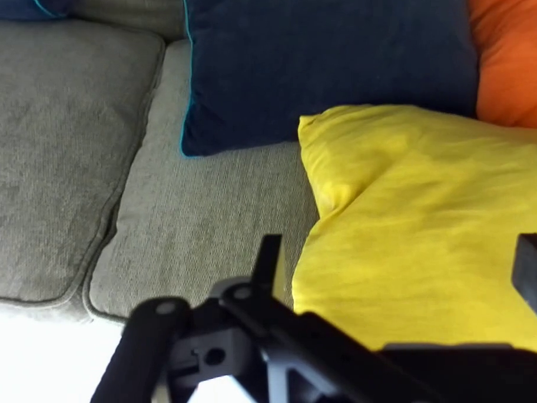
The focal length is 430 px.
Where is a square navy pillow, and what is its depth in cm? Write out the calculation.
Location: (310, 45)
Endpoints: (191, 67), (477, 67)
Size in pixels = 477 − 191 = 286 px
Actual size ≈ 37.3 cm
Depth = focal length × actual size ÷ size in pixels = 430 × 37.3 ÷ 286 = 56.1 cm
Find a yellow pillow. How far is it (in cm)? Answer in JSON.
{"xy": [436, 182], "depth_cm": 43.4}
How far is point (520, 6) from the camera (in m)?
0.567
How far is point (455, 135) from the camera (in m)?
0.466
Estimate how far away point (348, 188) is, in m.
0.456
